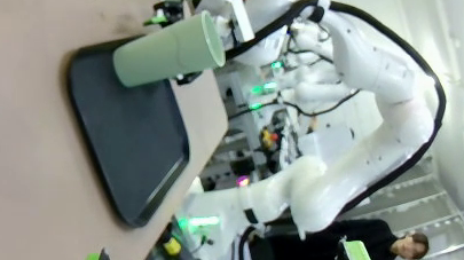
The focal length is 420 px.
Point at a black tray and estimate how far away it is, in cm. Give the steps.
Position in the image: (132, 126)
Edge pixels: (101, 44), (162, 201)
Size in the image = √((162 - 101)² + (201 - 44)²) = 168 px
Physical size ≈ 26.3 cm
Depth = focal length × physical size / size in the image = 420 × 26.3 / 168 = 65.8 cm
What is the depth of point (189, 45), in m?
0.586
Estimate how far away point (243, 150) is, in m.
2.698
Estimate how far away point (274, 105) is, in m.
2.574
